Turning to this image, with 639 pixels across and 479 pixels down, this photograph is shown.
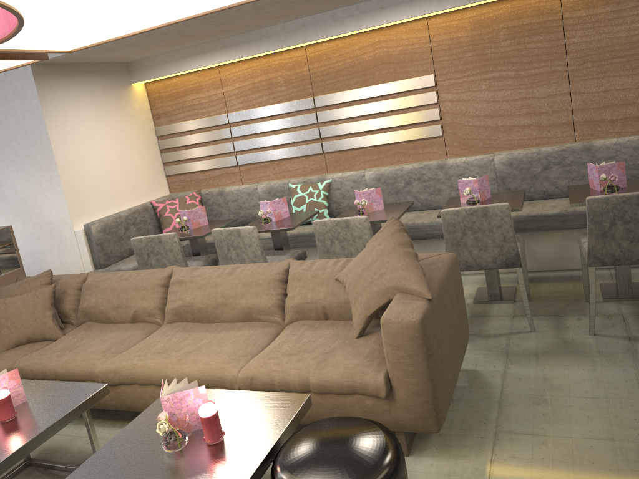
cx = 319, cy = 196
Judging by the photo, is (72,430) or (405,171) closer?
(72,430)

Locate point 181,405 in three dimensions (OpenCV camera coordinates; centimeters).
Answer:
(-49, 74, 196)

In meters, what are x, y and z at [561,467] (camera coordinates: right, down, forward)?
(0.90, 1.01, 2.05)

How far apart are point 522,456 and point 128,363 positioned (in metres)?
1.85

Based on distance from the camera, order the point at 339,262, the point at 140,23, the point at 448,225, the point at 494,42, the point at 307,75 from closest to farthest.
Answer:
the point at 140,23
the point at 339,262
the point at 448,225
the point at 494,42
the point at 307,75

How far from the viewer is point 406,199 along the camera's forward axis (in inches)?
180

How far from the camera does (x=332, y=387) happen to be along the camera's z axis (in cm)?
227

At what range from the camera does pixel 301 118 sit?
16.2 feet

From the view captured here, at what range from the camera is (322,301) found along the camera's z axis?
8.97ft

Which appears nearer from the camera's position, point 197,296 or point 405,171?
point 197,296

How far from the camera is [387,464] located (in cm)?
161

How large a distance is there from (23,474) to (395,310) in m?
1.99

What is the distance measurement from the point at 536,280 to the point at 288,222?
180cm

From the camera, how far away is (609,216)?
279 cm

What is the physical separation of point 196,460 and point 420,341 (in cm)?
89

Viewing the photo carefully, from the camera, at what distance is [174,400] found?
1.95m

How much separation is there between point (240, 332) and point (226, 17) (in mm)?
2242

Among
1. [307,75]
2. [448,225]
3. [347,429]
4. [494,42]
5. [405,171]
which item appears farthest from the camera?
[307,75]

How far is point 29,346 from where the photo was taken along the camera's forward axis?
3232 millimetres

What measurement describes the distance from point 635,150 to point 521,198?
1.05 m

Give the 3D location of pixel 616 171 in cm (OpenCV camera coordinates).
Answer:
(177, -15, 329)

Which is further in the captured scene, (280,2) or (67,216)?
(67,216)

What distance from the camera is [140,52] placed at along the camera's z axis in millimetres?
4803
